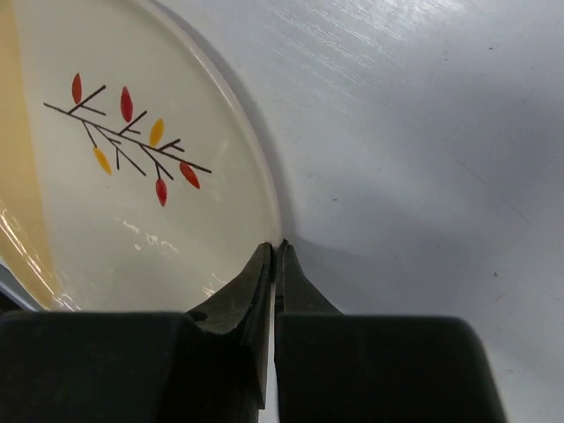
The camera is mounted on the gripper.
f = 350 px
> What's the spatial distance between the yellow-and-cream plate @ (132, 176) and point (58, 315) (centimeters)? Just the number.
13.7
> Find the difference in distance from the camera, the yellow-and-cream plate @ (132, 176) versus point (404, 127). Answer in centimeters. Just the number.
4.7
> Please compute the straight-line distance between point (404, 127) and point (541, 207). Answer in centimeters. Just the number.
5.0
> How far into the scene is point (70, 68), counting from the camera (centimeters)? Just the number.
14.8
> Which sits closer to the camera, point (198, 271) or point (541, 207), in this frame?
point (541, 207)
